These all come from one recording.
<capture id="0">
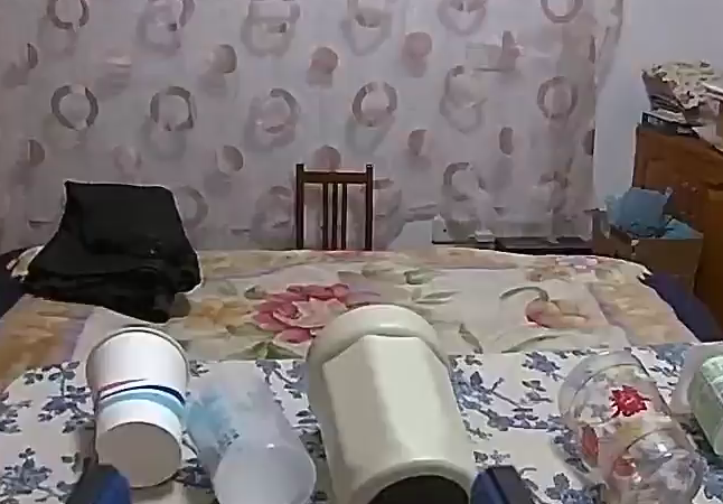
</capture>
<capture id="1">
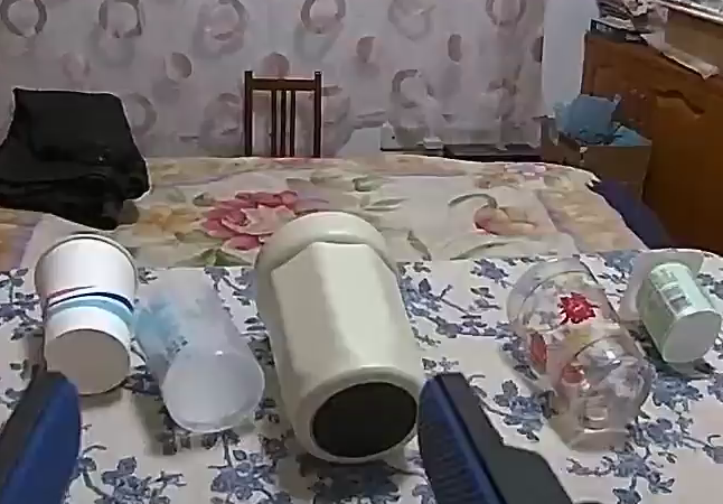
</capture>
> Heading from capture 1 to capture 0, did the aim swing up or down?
up
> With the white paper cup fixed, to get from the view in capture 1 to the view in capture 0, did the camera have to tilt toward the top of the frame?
yes
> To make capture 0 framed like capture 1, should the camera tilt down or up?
down
